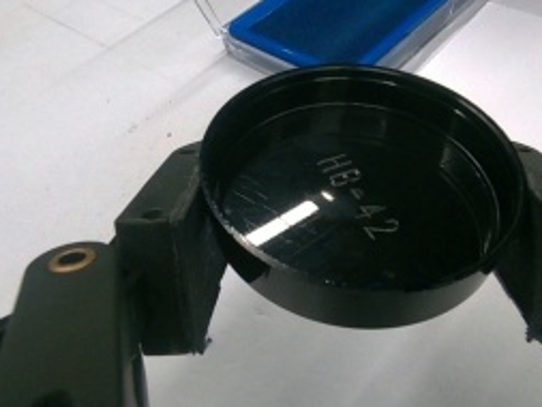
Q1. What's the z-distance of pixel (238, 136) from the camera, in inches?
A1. 4.3

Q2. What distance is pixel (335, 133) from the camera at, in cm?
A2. 11.6

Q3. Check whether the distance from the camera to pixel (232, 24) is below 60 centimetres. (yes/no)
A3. Yes.

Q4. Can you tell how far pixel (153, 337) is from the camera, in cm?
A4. 8.0

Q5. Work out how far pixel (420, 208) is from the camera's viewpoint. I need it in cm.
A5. 9.4

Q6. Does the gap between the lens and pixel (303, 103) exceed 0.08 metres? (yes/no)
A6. Yes.

